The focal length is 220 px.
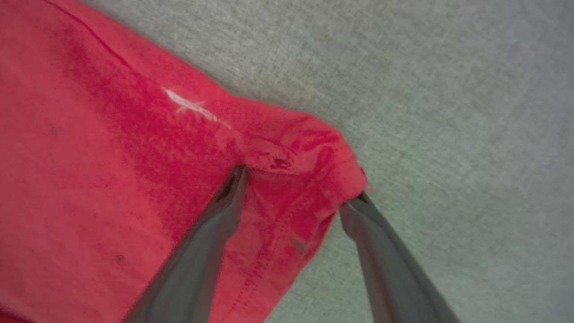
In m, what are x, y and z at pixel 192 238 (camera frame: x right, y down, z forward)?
(-0.029, 0.025, 0.068)

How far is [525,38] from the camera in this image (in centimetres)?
8.2

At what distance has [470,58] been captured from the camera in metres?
0.084

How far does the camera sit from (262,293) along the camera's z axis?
114 mm

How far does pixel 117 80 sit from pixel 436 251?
0.166 m

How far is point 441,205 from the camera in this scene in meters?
0.103

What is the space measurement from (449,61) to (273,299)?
0.137 meters

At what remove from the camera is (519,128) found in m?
0.093

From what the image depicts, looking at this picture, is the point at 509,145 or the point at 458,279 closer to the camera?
the point at 509,145

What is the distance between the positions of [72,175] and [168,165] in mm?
42

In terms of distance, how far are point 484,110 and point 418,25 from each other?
47 millimetres

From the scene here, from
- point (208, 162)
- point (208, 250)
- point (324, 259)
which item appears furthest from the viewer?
point (324, 259)

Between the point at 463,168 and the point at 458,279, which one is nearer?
the point at 463,168

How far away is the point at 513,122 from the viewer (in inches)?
3.62

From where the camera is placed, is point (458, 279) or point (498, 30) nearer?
point (498, 30)

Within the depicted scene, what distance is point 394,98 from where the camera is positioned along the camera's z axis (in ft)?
0.286

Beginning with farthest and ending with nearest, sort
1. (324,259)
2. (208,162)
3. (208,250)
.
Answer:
(324,259) > (208,162) > (208,250)

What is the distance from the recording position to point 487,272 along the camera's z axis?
4.70 inches

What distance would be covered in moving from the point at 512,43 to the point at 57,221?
21.0 cm

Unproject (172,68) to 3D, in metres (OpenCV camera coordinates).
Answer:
(-0.041, -0.033, 0.080)

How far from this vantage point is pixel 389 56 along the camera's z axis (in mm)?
83

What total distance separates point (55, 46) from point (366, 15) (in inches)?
4.52

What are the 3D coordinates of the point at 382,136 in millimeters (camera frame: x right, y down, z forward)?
(41, -9, 92)
